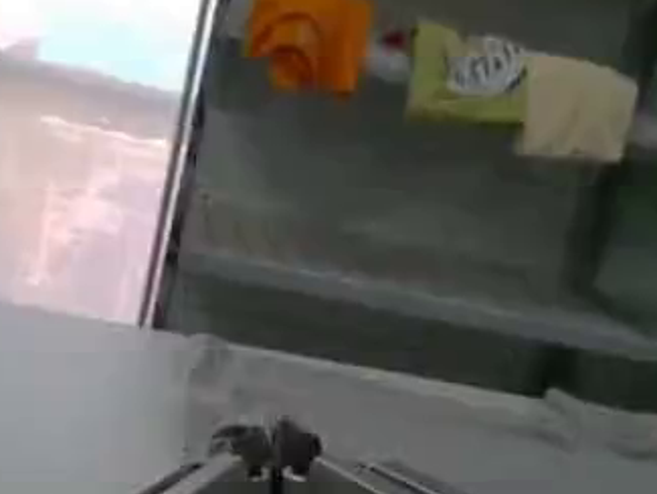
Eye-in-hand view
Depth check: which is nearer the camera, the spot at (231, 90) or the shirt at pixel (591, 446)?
the shirt at pixel (591, 446)
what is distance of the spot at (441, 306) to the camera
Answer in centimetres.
about 115.7cm
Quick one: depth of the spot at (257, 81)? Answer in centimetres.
about 135.7cm
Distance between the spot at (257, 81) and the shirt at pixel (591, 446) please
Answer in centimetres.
about 100.7cm
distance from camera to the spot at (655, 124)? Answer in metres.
about 1.200m
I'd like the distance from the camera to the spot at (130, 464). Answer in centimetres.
about 33.0cm
